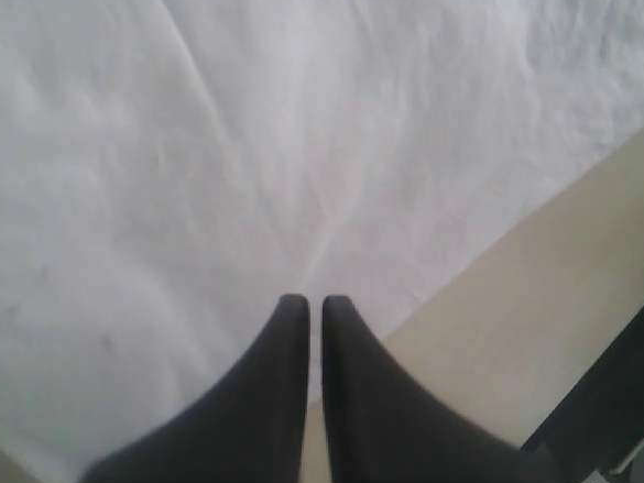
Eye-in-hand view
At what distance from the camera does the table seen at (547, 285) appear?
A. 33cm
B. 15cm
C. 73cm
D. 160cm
A
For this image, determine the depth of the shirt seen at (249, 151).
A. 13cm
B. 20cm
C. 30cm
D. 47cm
B
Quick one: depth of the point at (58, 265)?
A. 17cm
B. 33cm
A
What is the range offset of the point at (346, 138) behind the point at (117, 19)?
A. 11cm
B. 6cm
B
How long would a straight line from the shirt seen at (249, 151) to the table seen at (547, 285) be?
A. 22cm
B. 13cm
A
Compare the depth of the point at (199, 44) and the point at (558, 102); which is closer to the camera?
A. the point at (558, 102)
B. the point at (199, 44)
B
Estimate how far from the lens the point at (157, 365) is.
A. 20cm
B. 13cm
A
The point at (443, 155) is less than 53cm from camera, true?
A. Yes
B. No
A
